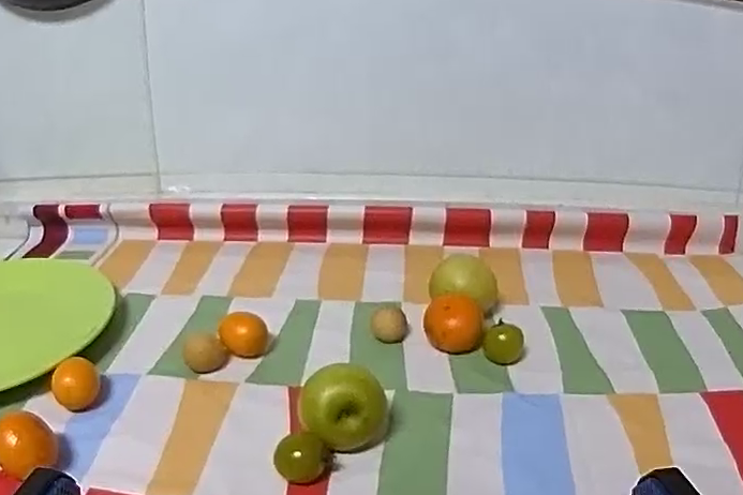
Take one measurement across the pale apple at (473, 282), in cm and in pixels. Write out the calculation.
True span ≈ 5.0 cm
Edge pixels: (434, 270), (498, 290)
Span in pixels = √((498 − 434)² + (290 − 270)²) = 67 px
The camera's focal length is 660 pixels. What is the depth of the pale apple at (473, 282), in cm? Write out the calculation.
Depth = focal length × true span ÷ span in pixels = 660 × 5.0 ÷ 67 = 49.3 cm
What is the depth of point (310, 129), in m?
0.600
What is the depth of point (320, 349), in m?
0.462
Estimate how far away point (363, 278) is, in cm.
56.0
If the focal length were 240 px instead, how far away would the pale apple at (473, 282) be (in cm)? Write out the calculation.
Depth = focal length × true span ÷ span in pixels = 240 × 5.0 ÷ 67 = 17.9 cm
